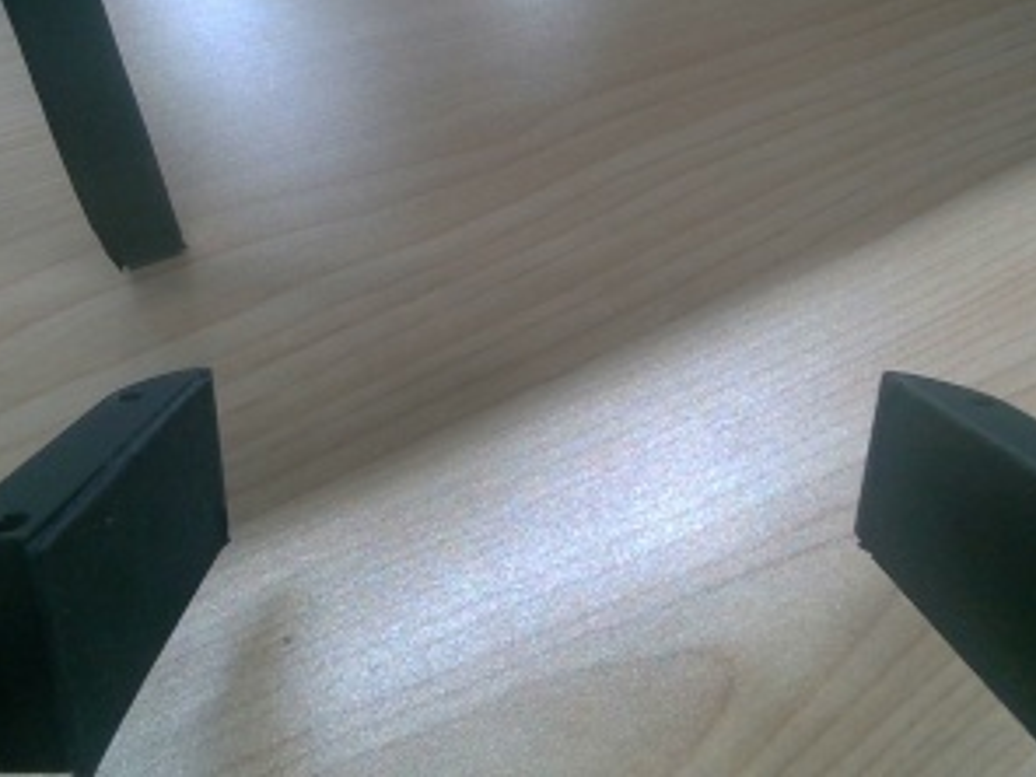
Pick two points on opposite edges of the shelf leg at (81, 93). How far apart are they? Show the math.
Actual size ~ 1.4 cm
Edges: (44, 108), (129, 74)
Size in pixels = sqrt((129 - 44)**2 + (108 - 74)**2) = 92 px
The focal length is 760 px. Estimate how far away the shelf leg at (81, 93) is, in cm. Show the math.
Depth = focal length * actual size / size in pixels = 760 * 1.4 / 92 = 11.6 cm
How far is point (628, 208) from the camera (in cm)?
17.5
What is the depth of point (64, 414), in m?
0.14
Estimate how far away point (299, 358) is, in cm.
14.6
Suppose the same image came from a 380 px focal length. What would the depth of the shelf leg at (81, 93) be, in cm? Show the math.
Depth = focal length * actual size / size in pixels = 380 * 1.4 / 92 = 5.8 cm
